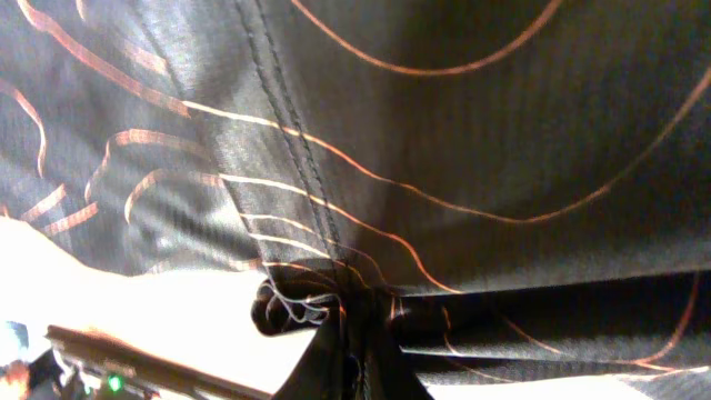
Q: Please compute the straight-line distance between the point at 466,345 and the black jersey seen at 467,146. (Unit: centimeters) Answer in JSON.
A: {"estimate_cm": 5.8}
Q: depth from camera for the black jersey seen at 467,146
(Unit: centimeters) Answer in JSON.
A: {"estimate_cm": 6.9}
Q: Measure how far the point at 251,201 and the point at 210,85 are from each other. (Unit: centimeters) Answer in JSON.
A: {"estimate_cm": 3.1}
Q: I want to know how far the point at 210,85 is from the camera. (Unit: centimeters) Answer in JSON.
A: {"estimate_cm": 8.0}
